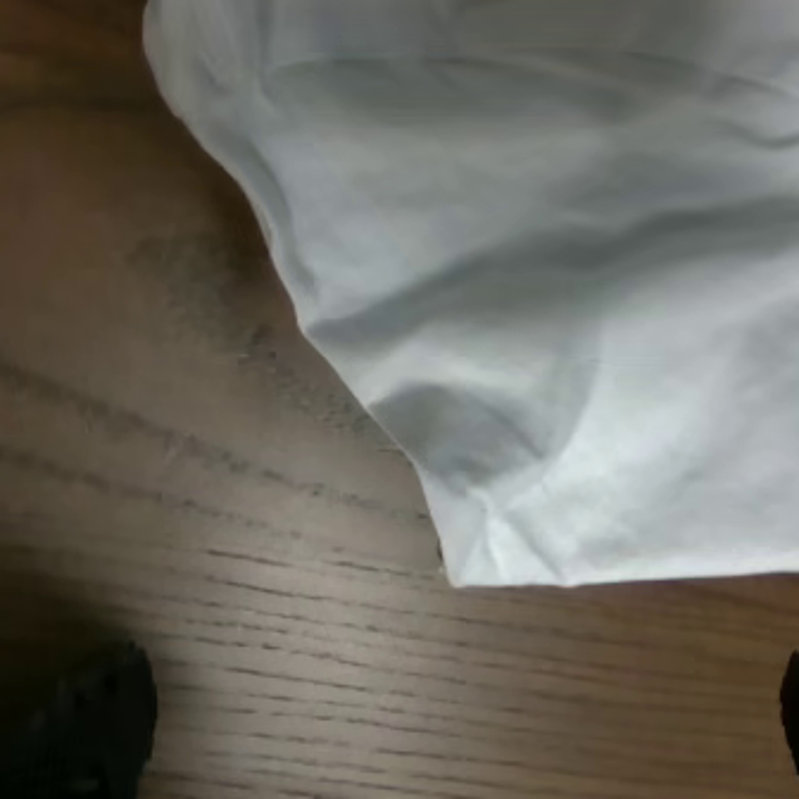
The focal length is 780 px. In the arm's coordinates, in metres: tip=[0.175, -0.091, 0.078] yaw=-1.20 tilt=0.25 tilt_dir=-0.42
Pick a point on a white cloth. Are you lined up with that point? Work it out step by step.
White cloth: pixel (738, 241)
Spot straight below the gripper: (411, 483)
Offset right in the picture ≈ 0.078 m
Offset up in the picture ≈ 0.046 m
Picture right, in the arm's axes = (cos(yaw), sin(yaw)) = (cos(-1.20), sin(-1.20)) = (0.362, -0.932)
Picture up, in the arm's axes = (-sin(yaw), cos(yaw)) = (0.932, 0.362)
Move = offset right · picture right + offset up · picture up = 0.078 · (0.362, -0.932) + 0.046 · (0.932, 0.362) = (0.071, -0.056) m
Target = tip + move = (0.175, -0.091) + (0.071, -0.056) = (0.246, -0.147) m
Distance to move = √(0.071² + (-0.056)²) = 0.090 m
Lined up (within 0.02 m)? 0.090 ≥ 0.02, so no
